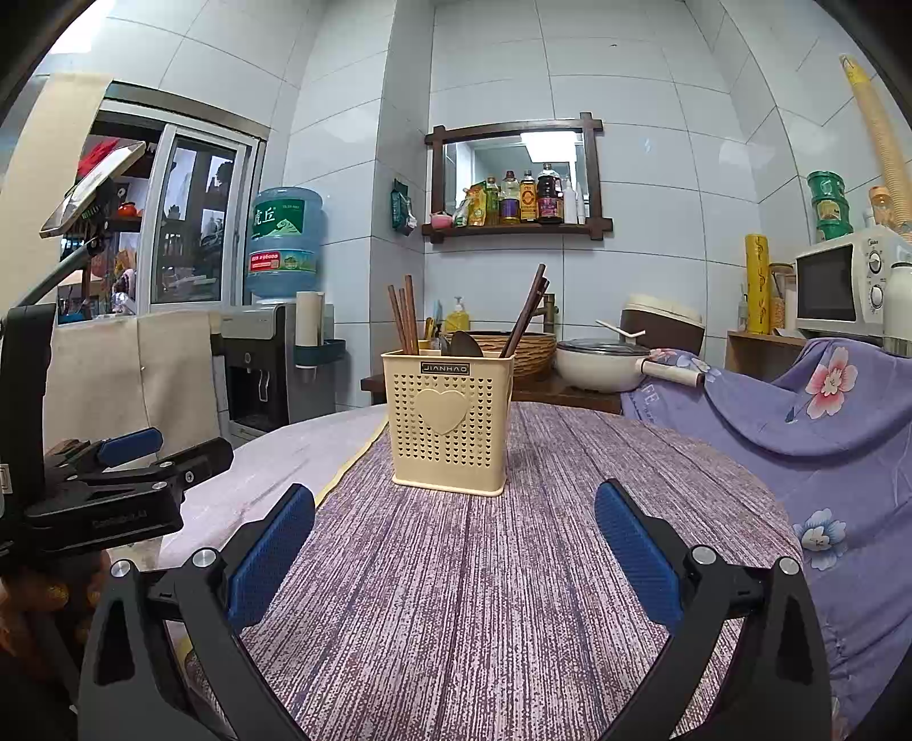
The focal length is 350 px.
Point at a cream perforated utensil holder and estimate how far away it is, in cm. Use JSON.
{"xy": [448, 404], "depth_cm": 36.5}
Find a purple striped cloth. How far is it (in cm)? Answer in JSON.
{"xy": [422, 613], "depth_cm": 20.2}
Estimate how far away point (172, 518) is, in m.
0.102
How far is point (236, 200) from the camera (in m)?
1.022
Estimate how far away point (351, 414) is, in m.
0.681
